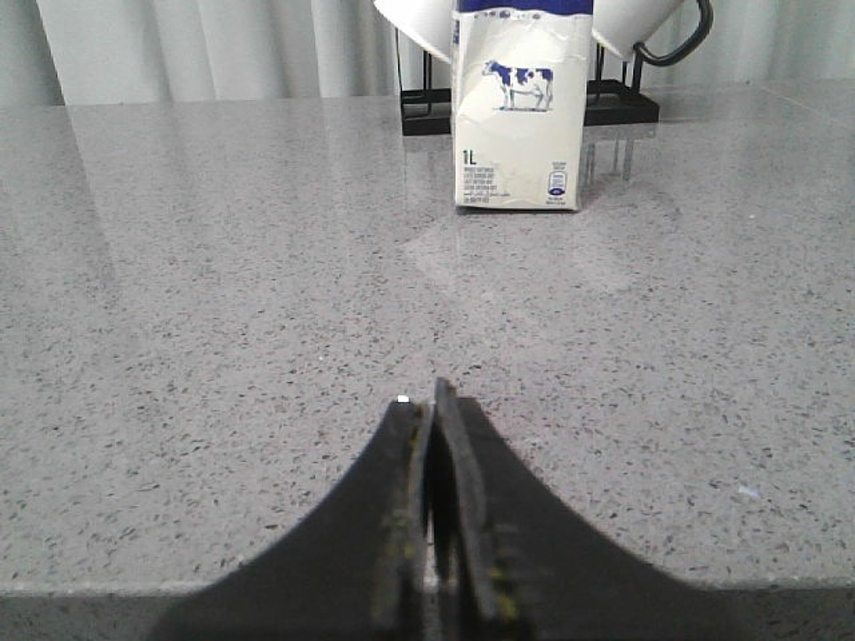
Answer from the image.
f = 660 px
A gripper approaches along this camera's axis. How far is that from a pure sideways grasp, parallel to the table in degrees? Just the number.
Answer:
30
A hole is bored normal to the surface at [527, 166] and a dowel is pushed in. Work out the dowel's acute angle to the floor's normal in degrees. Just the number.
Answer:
88
